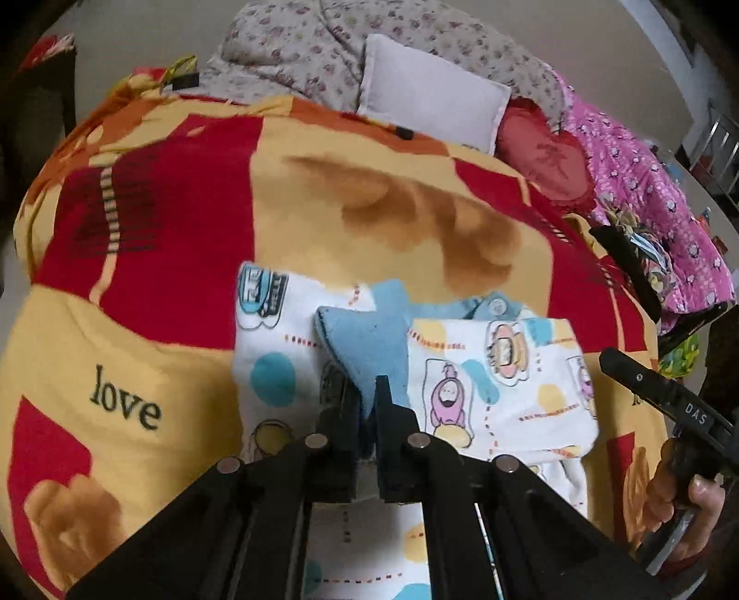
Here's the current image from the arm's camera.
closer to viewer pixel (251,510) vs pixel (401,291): pixel (251,510)
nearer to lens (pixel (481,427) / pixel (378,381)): pixel (378,381)
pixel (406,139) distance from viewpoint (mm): 347
